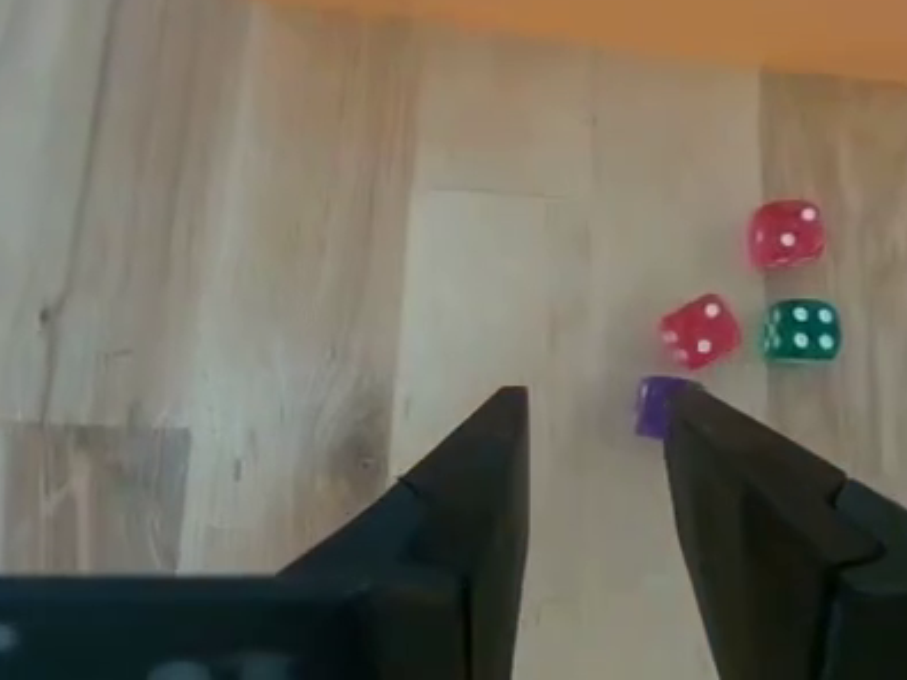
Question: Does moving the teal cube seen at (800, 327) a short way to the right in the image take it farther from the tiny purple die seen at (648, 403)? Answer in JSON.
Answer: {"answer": "yes"}

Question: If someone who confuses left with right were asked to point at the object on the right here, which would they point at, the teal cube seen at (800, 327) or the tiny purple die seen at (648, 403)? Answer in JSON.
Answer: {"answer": "the tiny purple die"}

